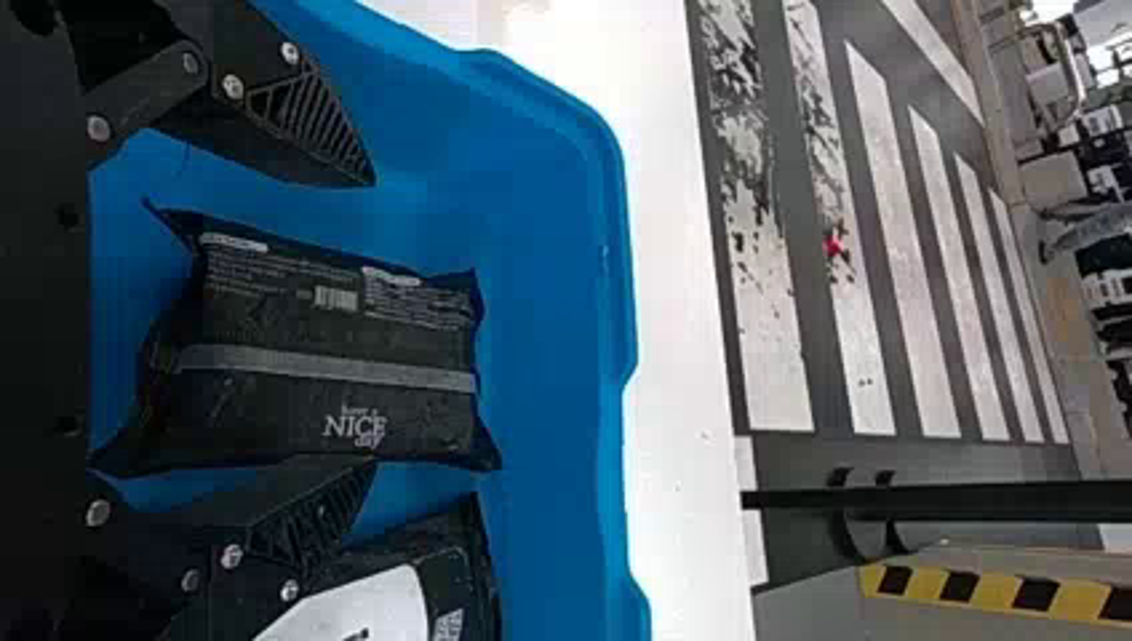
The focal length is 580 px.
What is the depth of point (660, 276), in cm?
39.4
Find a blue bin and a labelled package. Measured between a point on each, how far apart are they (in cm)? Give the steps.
Blue bin: at (497, 196), depth ≈ 27.6 cm
Labelled package: at (308, 353), depth ≈ 19.6 cm
Difference across the image ≈ 8.8 cm
Depth difference = 27.6 - 19.6 = 8.0 cm
Distance = √(difference across the image² + depth difference²) = √(8.8² + 8.0²) = 11.9 cm
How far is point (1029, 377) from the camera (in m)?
4.348
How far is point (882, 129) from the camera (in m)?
3.345
